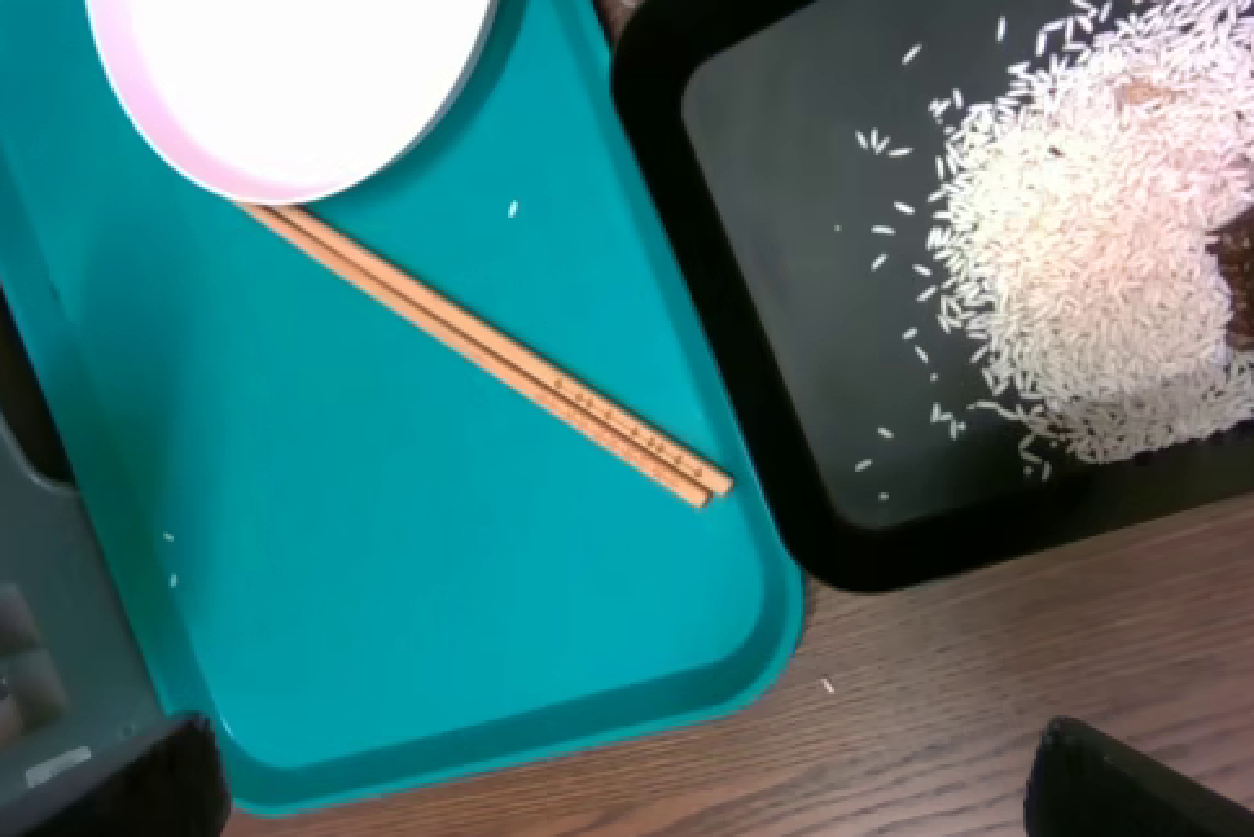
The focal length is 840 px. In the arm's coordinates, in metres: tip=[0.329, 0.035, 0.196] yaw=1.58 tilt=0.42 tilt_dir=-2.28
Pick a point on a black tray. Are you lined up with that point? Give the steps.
Black tray: at (765, 107)
Where the gripper would land: (816, 469)
Gap right in the image ≈ -0.021 m
Gap up in the image ≈ 0.117 m
Image right, in the arm's axes = (cos(yaw), sin(yaw)) = (cos(1.58), sin(1.58)) = (-0.009, 1.000)
Image up, in the arm's axes = (-sin(yaw), cos(yaw)) = (-1.000, -0.009)
Move = gap right × image right + gap up × image up = -0.021 × (-0.009, 1.000) + 0.117 × (-1.000, -0.009) = (-0.117, -0.022) m
Target = tip + move = (0.329, 0.035) + (-0.117, -0.022) = (0.212, 0.013) m
Length of the move = √((-0.117)² + (-0.022)²) = 0.119 m
Lined up (within 0.02 m)? 0.119 ≥ 0.02, so no
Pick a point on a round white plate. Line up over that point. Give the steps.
Round white plate: at (281, 84)
Where the gripper would land: (816, 469)
Gap right in the image ≈ -0.210 m
Gap up in the image ≈ 0.139 m
Image right, in the arm's axes = (cos(yaw), sin(yaw)) = (cos(1.58), sin(1.58)) = (-0.009, 1.000)
Image up, in the arm's axes = (-sin(yaw), cos(yaw)) = (-1.000, -0.009)
Move = gap right × image right + gap up × image up = -0.210 × (-0.009, 1.000) + 0.139 × (-1.000, -0.009) = (-0.137, -0.211) m
Target = tip + move = (0.329, 0.035) + (-0.137, -0.211) = (0.192, -0.176) m
Length of the move = √((-0.137)² + (-0.211)²) = 0.252 m
Lined up before moving (within 0.02 m)? 0.252 ≥ 0.02, so no
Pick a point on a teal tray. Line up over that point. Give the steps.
Teal tray: at (436, 602)
Where the gripper would land: (816, 469)
Gap right in the image ≈ -0.150 m
Gap up in the image ≈ -0.067 m
Image right, in the arm's axes = (cos(yaw), sin(yaw)) = (cos(1.58), sin(1.58)) = (-0.009, 1.000)
Image up, in the arm's axes = (-sin(yaw), cos(yaw)) = (-1.000, -0.009)
Move = gap right × image right + gap up × image up = -0.150 × (-0.009, 1.000) + (-0.067) × (-1.000, -0.009) = (0.068, -0.149) m
Target = tip + move = (0.329, 0.035) + (0.068, -0.149) = (0.397, -0.114) m
Length of the move = √(0.068² + (-0.149)²) = 0.164 m
Lined up before moving (within 0.02 m)? 0.164 ≥ 0.02, so no
